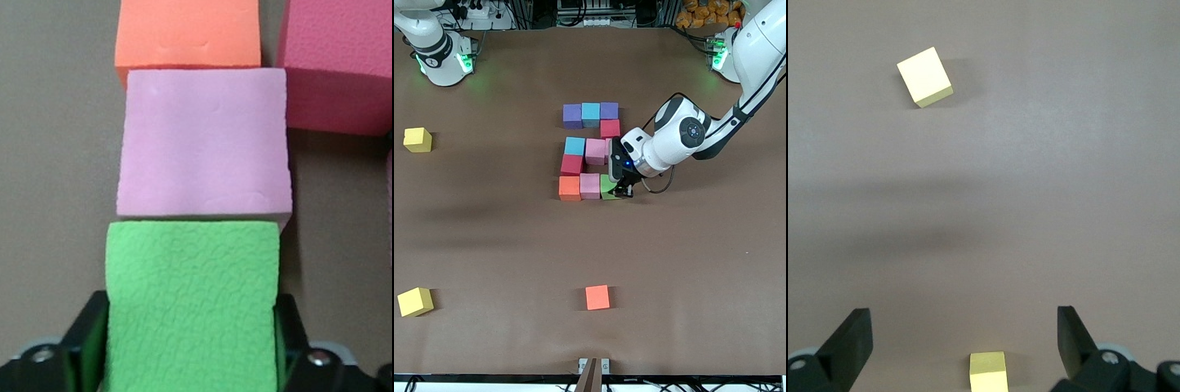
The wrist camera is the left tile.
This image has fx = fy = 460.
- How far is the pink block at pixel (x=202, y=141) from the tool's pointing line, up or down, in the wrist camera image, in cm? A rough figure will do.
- Looking through the wrist camera, the vertical separation between the gripper's forward line and the pink block at pixel (x=202, y=141) is 7 centimetres up.
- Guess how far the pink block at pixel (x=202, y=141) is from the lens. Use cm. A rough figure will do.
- The pink block at pixel (x=202, y=141) sits 17 centimetres from the camera.
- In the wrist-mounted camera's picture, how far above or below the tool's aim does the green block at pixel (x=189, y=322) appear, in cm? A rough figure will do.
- Seen from the wrist camera, the green block at pixel (x=189, y=322) sits off the gripper axis vertically, at 1 centimetre up.
